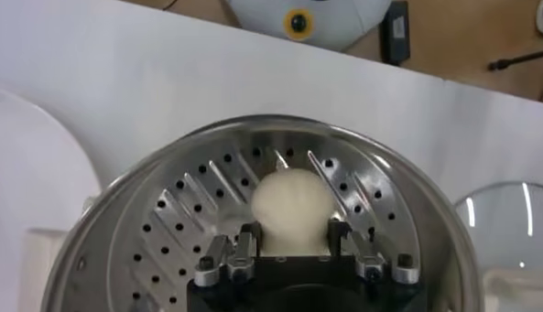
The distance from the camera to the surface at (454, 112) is 42.3 centimetres.
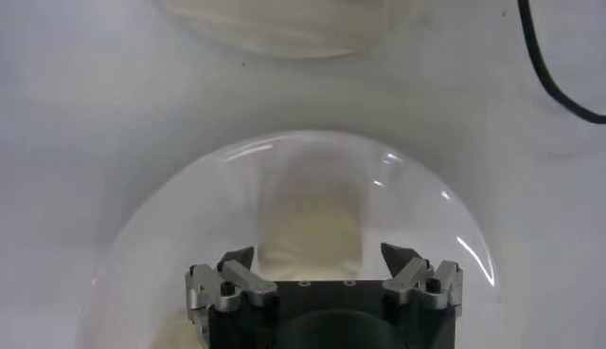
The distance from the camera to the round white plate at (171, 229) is 21.7 centimetres.
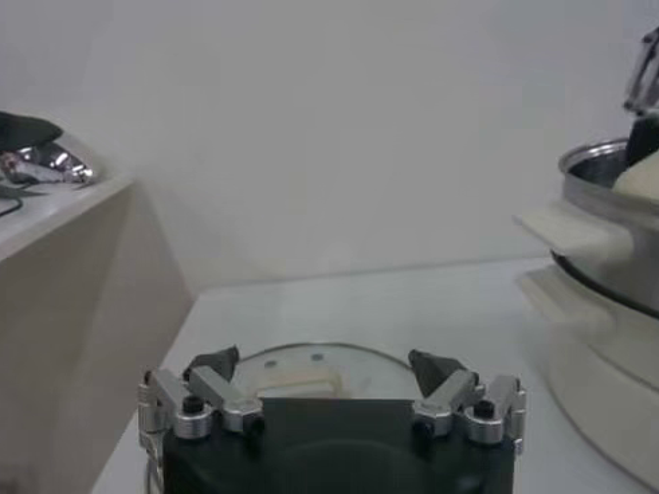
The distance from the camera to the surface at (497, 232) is 69.3 centimetres.
